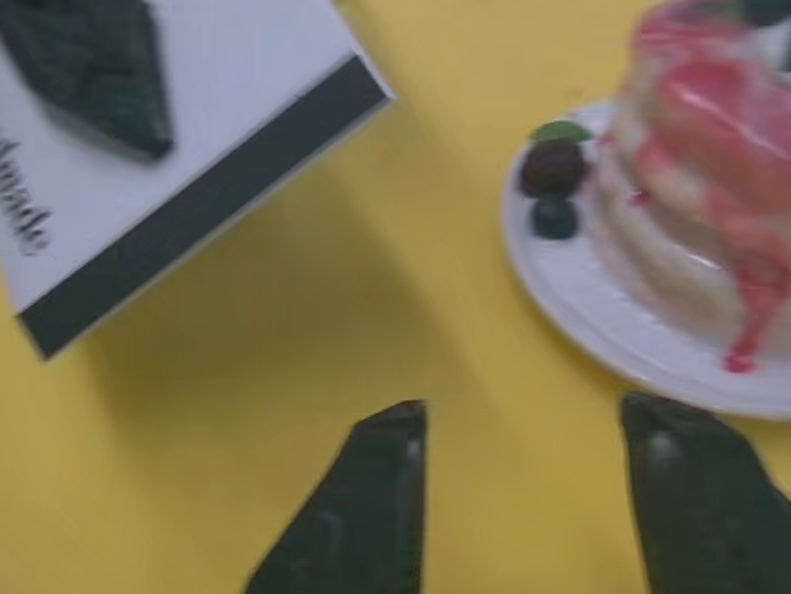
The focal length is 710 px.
Q1. Need to know how long the dark striking strip is before moving on. Measure in centimeters.
A1. 8.1cm

Q2. How much distance separates the camera from the dark striking strip? Measure in centimeters.
A2. 13.0cm

